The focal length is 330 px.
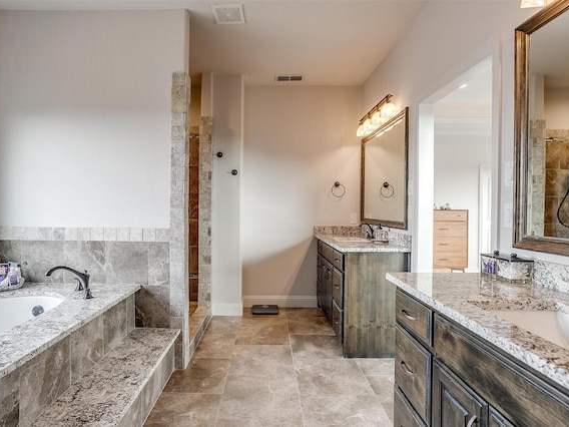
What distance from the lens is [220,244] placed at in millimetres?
3741

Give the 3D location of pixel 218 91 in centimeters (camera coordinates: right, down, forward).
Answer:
(-77, -141, 379)

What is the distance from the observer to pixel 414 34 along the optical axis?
2.67 meters

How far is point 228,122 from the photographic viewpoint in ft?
12.4

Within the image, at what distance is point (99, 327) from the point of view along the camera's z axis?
6.44 ft

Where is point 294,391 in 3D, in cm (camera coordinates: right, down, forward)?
(6, 121, 223)

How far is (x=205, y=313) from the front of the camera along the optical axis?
3.45 metres

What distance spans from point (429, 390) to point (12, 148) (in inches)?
125

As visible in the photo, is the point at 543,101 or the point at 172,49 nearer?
the point at 543,101

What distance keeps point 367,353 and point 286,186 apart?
2127mm

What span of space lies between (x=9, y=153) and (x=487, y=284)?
3.30 m

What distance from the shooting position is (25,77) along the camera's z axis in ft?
8.15

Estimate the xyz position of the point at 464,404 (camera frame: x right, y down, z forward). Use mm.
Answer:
(578, 615, 1071)

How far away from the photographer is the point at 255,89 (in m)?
4.09

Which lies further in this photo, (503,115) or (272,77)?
(272,77)

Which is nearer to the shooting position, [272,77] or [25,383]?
[25,383]

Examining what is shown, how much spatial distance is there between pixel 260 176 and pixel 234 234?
32.2 inches

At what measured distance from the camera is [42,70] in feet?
8.16

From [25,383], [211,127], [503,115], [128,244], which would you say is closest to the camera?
[25,383]

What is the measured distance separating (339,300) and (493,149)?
67.8 inches

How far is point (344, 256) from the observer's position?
108 inches

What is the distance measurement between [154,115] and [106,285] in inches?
52.4

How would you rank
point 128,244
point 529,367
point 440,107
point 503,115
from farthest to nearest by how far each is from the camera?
point 440,107, point 128,244, point 503,115, point 529,367
